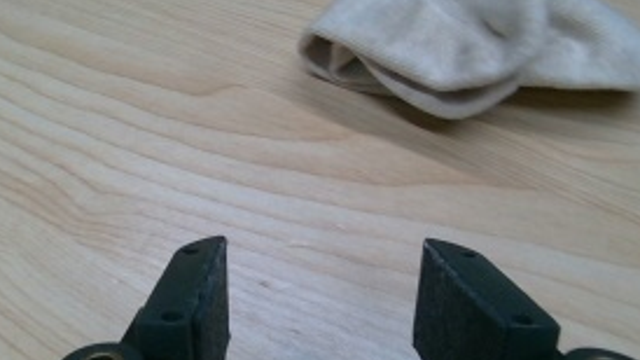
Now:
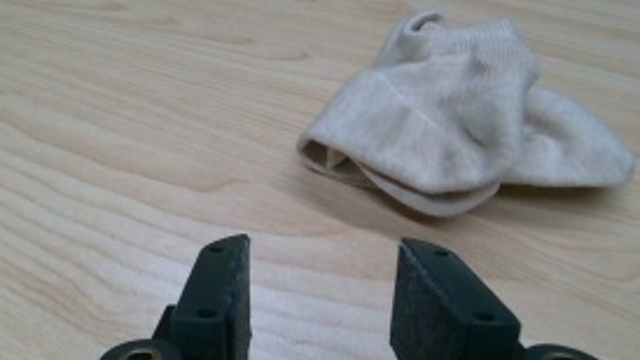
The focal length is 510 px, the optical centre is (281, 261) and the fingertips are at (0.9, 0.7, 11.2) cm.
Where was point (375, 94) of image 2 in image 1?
out of view
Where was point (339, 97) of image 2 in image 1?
out of view
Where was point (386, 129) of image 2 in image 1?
[397, 21]
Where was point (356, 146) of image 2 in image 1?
[363, 39]
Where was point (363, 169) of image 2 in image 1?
[369, 67]
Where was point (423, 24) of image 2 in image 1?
out of view
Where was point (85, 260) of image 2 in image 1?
[67, 161]
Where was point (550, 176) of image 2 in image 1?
[574, 77]
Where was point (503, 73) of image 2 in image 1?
out of view
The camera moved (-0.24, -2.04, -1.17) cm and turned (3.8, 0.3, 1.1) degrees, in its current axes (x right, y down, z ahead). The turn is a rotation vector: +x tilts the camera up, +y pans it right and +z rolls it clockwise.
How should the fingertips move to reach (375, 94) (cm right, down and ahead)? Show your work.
Match in image 1: out of view, so can't triangulate
Estimated depth ~ 19.0 cm
Right of the camera = (x - centre x) * depth / focal length = (375 - 281) * 19.0 / 510 = 3.5 cm
Down from the camera = (y - centre y) * depth / focal length = (94 - 261) * 19.0 / 510 = -6.2 cm
From the fingertips = (right, down, depth) - fingertips = (3.5, -6.2, 19.0) - (0.9, 0.7, 11.2) = (2.6, -6.9, 7.8) cm
Would closing now pinch that exact spot? no
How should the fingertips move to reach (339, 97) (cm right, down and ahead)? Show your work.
Match in image 1: out of view, so can't triangulate
Estimated depth ~ 19.4 cm
Right of the camera = (x - centre x) * depth / focal length = (339 - 281) * 19.4 / 510 = 2.2 cm
Down from the camera = (y - centre y) * depth / focal length = (97 - 261) * 19.4 / 510 = -6.2 cm
From the fingertips = (right, down, depth) - fingertips = (2.2, -6.2, 19.4) - (0.9, 0.7, 11.2) = (1.3, -6.9, 8.2) cm
Would closing now pinch that exact spot? no
